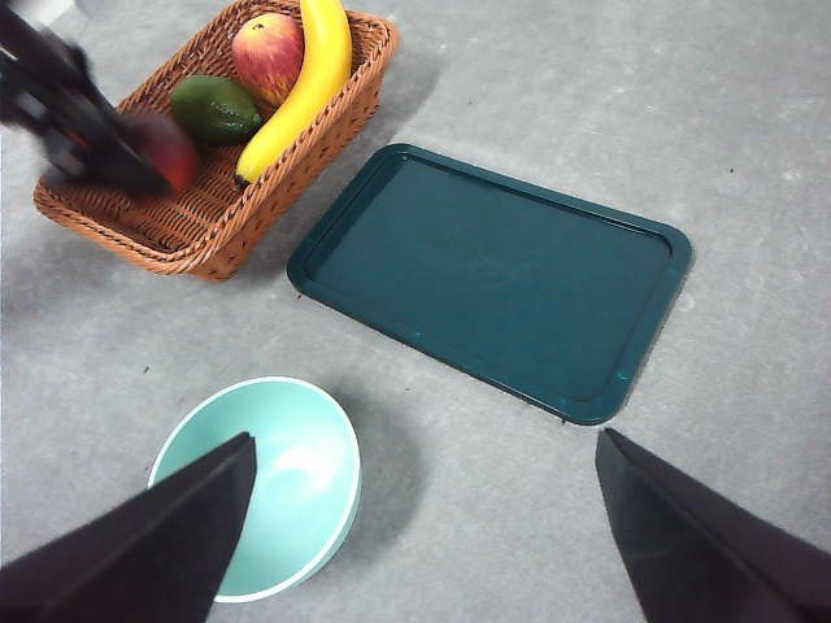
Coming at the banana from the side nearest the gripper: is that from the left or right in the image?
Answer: Right.
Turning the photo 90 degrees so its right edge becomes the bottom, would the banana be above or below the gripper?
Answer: Above.
